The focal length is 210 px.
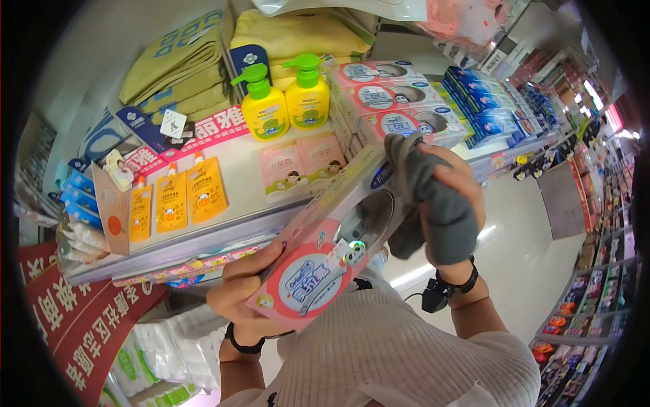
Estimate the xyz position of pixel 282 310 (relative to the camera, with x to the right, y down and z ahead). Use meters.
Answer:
(-0.036, 0.074, 0.128)

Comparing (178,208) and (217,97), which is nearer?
(217,97)

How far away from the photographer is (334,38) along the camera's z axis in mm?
222

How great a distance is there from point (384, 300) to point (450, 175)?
0.287 metres

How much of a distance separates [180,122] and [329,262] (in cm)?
29.0

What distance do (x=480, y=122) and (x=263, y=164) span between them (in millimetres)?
500

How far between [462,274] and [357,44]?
34.6cm

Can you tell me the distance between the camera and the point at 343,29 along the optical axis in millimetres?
218

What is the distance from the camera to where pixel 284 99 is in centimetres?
28.2

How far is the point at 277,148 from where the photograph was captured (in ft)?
1.069

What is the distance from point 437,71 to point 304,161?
578mm

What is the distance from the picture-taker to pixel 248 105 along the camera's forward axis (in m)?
0.258

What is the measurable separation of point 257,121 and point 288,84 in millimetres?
75

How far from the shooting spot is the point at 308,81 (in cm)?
25.4

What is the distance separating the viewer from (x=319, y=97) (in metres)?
0.283

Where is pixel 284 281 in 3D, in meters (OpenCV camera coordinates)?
(-0.031, 0.050, 0.125)

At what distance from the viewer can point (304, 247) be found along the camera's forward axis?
0.128 metres

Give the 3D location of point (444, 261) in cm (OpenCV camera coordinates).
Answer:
(7.8, 4.1, 12.8)

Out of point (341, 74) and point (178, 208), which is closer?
point (341, 74)

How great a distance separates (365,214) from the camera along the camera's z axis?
17.4 centimetres
